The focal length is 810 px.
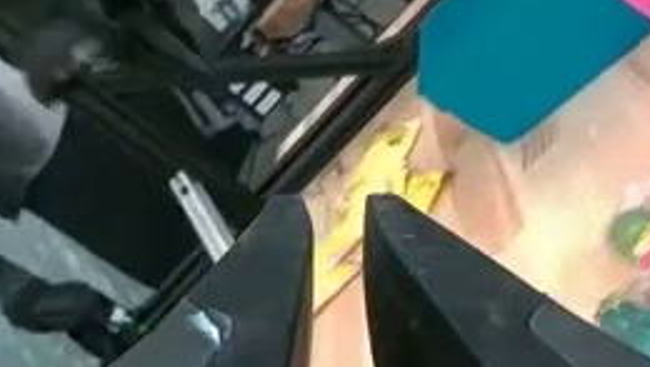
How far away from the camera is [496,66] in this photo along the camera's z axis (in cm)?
49.6

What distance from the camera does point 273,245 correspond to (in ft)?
0.29

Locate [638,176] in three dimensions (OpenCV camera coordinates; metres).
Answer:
(0.152, -0.005, 0.406)

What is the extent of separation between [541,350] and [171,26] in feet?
1.70

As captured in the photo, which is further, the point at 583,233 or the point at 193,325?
the point at 583,233

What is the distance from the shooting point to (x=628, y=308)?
35.6 centimetres

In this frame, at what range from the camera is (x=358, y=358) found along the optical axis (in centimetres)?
52.0

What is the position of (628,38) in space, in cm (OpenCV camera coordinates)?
(17.5, -8.5, 47.6)

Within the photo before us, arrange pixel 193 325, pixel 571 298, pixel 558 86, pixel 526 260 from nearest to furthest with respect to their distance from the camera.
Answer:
1. pixel 193 325
2. pixel 571 298
3. pixel 526 260
4. pixel 558 86

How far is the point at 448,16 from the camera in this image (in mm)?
568

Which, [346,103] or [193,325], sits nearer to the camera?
[193,325]

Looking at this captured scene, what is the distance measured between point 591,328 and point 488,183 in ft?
1.50

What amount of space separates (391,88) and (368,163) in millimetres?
118

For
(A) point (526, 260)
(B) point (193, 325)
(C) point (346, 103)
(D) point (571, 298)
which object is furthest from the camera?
(C) point (346, 103)

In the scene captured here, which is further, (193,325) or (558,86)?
(558,86)

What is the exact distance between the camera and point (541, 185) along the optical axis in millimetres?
472

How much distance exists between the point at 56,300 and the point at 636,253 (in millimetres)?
759

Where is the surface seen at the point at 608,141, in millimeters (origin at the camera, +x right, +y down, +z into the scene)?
(151, -24, 444)

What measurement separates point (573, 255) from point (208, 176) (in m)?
0.49

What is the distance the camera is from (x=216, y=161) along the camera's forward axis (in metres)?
0.84

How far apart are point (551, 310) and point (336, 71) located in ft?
2.38

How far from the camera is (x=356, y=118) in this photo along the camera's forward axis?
80.5 cm

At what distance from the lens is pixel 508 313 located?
0.07 metres
